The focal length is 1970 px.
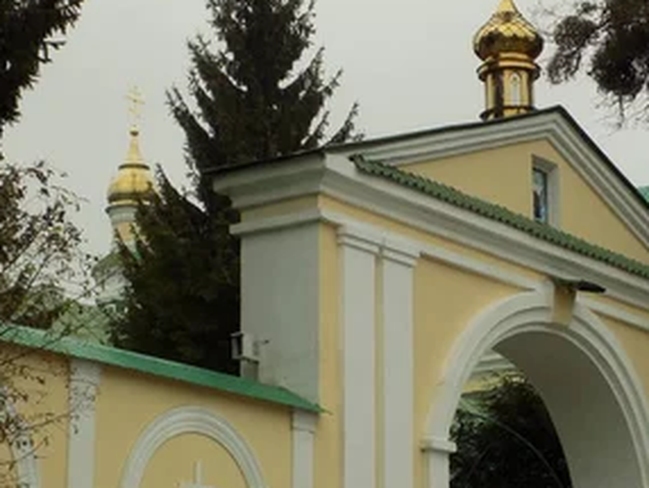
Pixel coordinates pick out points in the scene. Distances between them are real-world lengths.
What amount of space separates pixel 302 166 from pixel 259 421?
2197mm

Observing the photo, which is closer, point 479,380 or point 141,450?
point 141,450

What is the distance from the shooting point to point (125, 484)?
1429 centimetres

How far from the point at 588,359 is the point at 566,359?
9.7 inches

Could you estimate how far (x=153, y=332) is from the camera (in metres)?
27.2

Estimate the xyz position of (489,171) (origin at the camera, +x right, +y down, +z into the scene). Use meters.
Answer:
(1.55, -0.68, 18.69)

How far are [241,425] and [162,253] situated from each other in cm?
1219

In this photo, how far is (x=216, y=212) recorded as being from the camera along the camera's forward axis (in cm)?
2772

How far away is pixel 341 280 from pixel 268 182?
3.34 ft

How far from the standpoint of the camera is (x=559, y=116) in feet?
64.9

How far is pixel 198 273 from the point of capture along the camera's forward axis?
88.8ft

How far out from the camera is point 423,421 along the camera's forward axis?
17.2 m

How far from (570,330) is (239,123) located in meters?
10.1

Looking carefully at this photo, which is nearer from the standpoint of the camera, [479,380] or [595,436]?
[595,436]

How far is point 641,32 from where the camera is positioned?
64.7ft

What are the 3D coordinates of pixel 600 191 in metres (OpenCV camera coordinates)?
(2.85, -0.54, 20.46)

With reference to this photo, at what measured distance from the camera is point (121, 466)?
14.3 metres

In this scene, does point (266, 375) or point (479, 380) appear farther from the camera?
point (479, 380)

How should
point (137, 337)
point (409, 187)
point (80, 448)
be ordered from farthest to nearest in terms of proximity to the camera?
1. point (137, 337)
2. point (409, 187)
3. point (80, 448)

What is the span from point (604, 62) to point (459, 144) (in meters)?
2.60

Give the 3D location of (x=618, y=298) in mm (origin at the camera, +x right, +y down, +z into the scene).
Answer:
(2998, 556, 20161)

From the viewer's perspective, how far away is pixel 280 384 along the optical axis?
1631 cm

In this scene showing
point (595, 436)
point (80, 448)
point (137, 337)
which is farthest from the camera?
point (137, 337)
